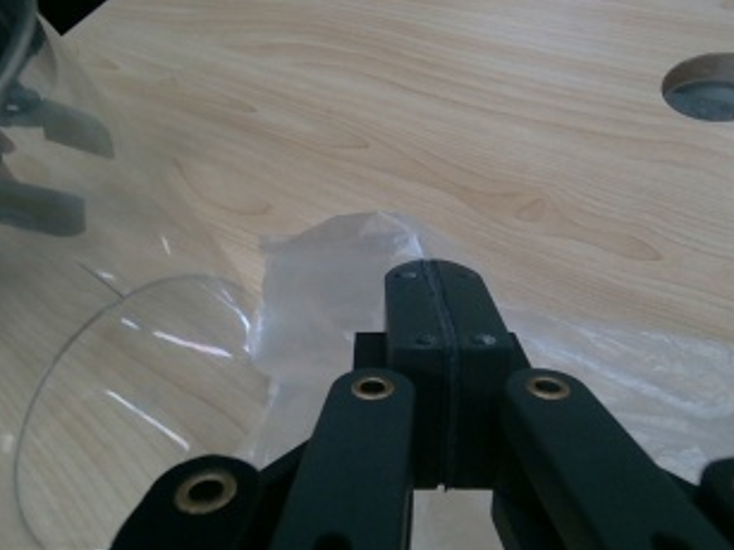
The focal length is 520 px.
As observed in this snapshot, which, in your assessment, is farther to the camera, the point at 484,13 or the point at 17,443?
the point at 484,13

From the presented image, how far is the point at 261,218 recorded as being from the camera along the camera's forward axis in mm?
292

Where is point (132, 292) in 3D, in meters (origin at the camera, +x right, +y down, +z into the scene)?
(-0.129, 0.010, 0.291)

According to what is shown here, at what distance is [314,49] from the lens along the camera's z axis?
37.0cm

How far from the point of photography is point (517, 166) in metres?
0.256

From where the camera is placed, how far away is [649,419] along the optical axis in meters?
0.178

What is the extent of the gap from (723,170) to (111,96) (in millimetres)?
425

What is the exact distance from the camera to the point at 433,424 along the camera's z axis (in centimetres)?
8.0

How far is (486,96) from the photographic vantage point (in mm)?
290

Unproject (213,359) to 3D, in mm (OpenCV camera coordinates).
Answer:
(-72, 40, 250)

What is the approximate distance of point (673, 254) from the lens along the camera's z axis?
0.207 metres

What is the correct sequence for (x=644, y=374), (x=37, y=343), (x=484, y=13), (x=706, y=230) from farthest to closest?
(x=484, y=13), (x=37, y=343), (x=706, y=230), (x=644, y=374)

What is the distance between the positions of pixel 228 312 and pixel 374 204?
0.302 ft

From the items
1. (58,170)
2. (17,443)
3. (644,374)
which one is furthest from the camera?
(58,170)

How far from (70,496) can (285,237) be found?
15.4cm

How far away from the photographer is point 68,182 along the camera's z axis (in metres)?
0.366

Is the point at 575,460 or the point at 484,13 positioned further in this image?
the point at 484,13

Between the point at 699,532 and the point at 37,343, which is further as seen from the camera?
the point at 37,343

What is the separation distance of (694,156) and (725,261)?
5.7cm

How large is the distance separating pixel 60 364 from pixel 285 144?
0.572ft

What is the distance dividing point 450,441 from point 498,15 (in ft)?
1.051

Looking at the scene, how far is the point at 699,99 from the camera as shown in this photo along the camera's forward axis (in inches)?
9.68

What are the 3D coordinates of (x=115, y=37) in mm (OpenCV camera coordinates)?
(-229, -217, 479)
